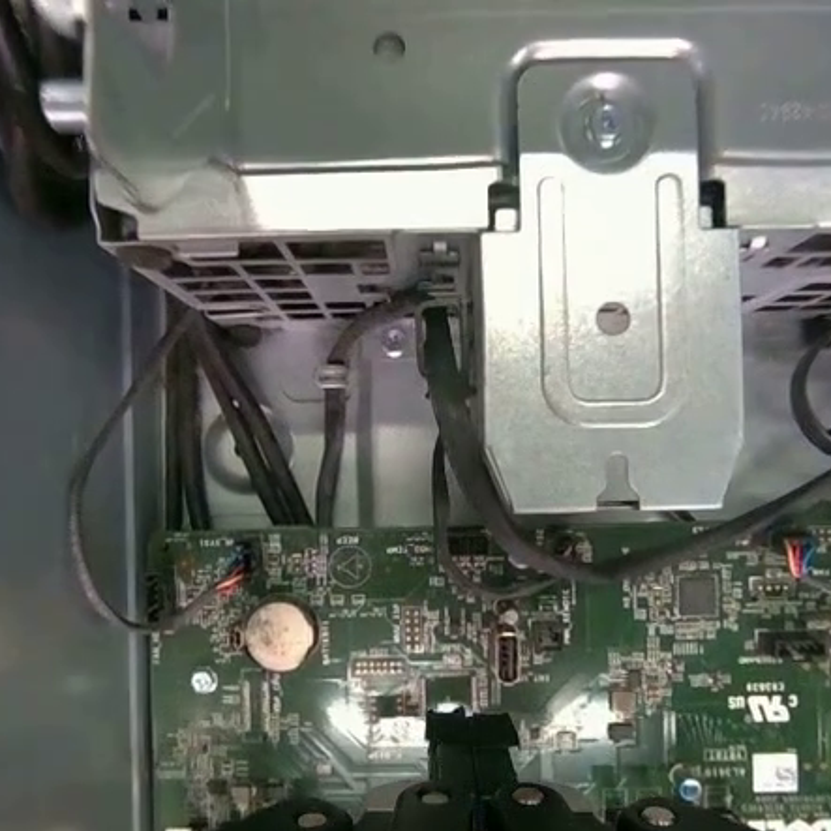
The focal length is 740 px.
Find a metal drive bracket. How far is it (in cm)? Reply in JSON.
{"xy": [608, 310], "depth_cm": 13.9}
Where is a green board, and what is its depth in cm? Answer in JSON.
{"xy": [713, 683], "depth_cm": 22.1}
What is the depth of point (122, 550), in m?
0.21
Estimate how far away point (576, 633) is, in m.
0.22
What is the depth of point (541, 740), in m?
0.22
